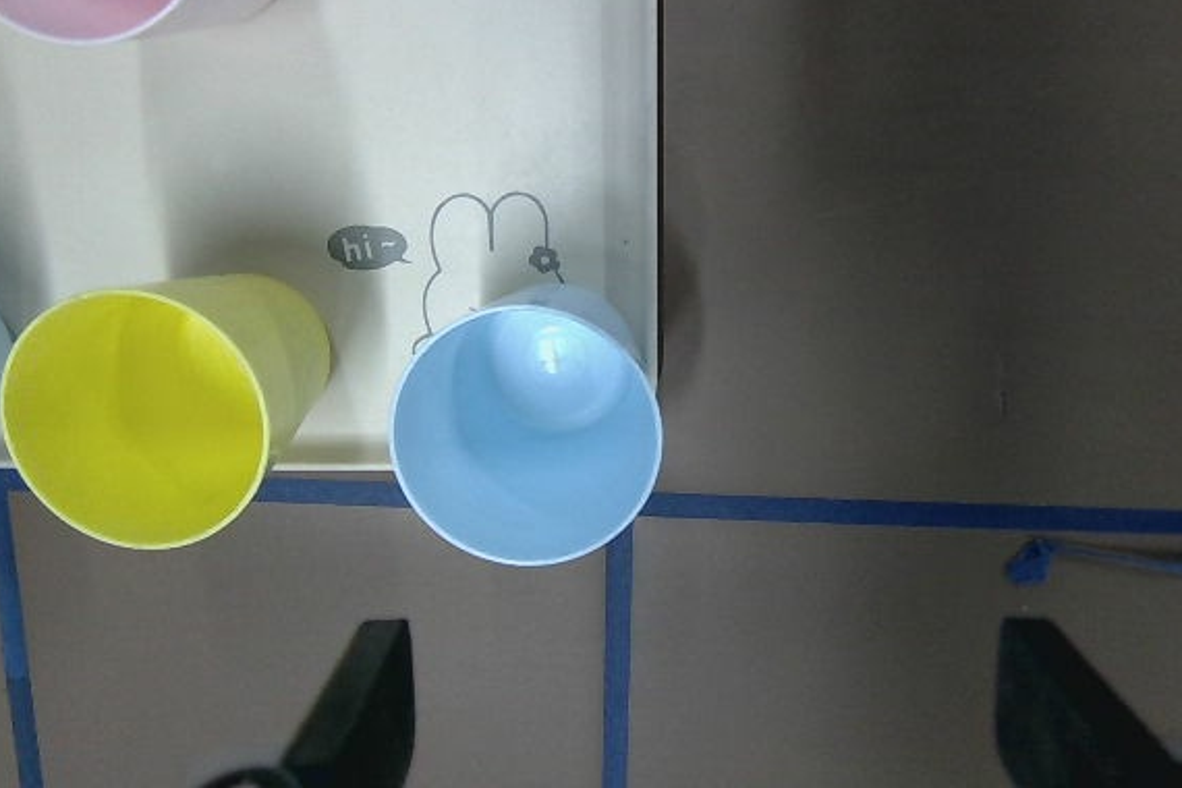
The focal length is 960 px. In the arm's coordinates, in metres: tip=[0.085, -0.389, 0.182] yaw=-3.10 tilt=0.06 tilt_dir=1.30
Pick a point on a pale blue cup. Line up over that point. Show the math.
Pale blue cup: at (525, 432)
Going straight down, the gripper lands at: (686, 363)
Offset right in the picture: about -0.058 m
Offset up in the picture: about -0.021 m
Picture right, in the arm's axes = (cos(yaw), sin(yaw)) = (cos(-3.10), sin(-3.10)) = (-0.999, -0.042)
Picture up, in the arm's axes = (-sin(yaw), cos(yaw)) = (0.042, -0.999)
Move = offset right * picture right + offset up * picture up = -0.058 * (-0.999, -0.042) + (-0.021) * (0.042, -0.999) = (0.057, 0.023) m
Target = tip + move = (0.085, -0.389) + (0.057, 0.023) = (0.142, -0.366) m
Length of the move = sqrt(0.057^2 + 0.023^2) = 0.061 m
Lined up before the move (within 0.02 m)? 0.061 >= 0.02, so no
